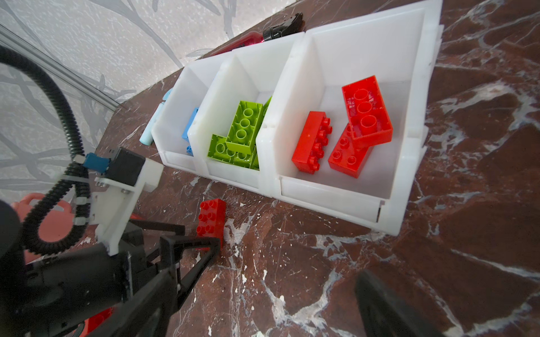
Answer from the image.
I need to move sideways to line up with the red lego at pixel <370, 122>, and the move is 0.104 metres to the right.
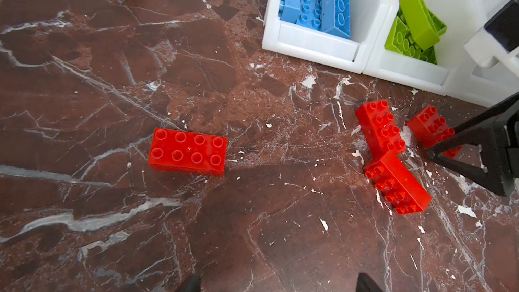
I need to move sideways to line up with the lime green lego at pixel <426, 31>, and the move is 0.172 metres to the right.
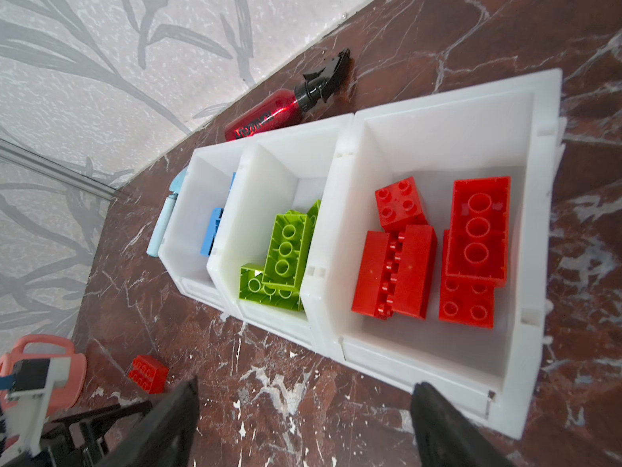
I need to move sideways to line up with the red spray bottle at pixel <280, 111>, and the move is 0.022 metres to the left.
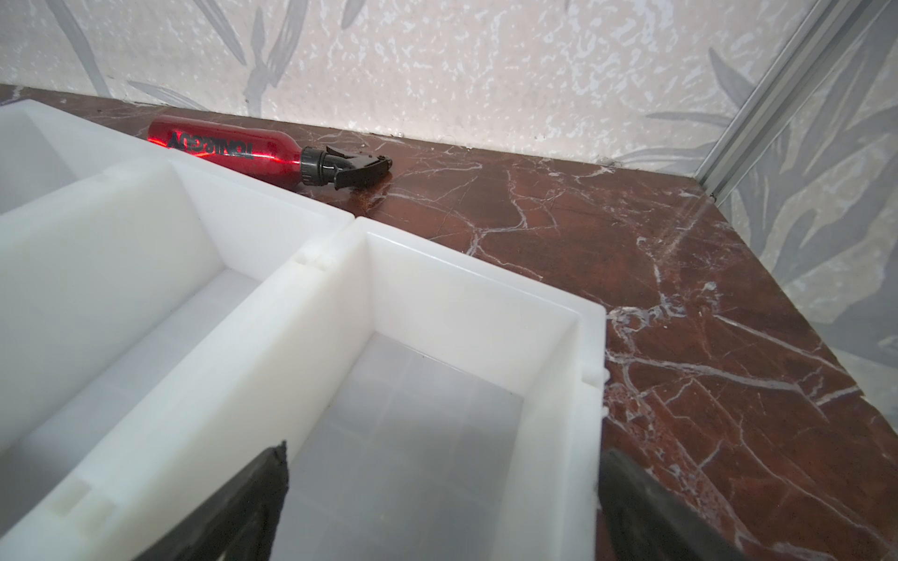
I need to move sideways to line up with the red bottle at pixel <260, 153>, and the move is 0.143 metres to the left.
